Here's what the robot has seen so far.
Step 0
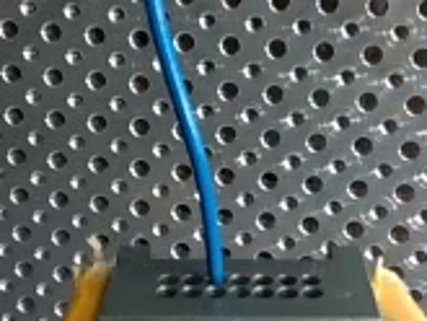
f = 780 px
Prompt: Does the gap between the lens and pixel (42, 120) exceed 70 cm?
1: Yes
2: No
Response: 2

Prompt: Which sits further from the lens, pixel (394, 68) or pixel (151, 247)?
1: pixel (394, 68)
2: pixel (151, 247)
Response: 2

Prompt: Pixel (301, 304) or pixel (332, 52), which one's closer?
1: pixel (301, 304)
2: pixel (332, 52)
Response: 1

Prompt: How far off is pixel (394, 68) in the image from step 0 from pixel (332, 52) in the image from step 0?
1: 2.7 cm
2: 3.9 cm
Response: 1

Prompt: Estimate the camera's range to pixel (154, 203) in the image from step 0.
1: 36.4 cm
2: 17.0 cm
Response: 1

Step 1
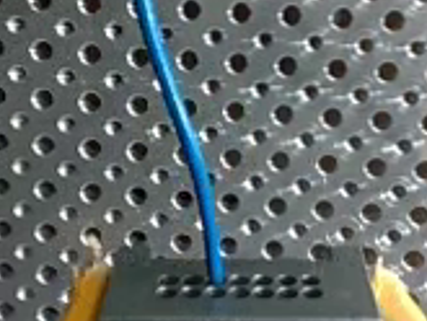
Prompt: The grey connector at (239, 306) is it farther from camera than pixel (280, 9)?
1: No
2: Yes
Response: 1

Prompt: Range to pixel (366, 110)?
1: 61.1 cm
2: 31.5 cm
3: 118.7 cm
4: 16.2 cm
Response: 2

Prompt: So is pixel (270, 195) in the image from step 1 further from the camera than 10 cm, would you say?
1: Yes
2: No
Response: 1

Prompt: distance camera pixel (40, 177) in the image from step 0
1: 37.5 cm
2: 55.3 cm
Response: 1

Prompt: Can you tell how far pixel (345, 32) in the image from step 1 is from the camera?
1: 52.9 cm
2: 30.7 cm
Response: 2

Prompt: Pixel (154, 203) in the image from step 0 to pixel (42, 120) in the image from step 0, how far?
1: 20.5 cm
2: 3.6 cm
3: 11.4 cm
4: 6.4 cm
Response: 4

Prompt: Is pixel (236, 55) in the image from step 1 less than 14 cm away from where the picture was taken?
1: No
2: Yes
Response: 1

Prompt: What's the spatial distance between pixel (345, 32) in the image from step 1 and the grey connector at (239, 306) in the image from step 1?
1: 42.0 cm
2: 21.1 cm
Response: 2

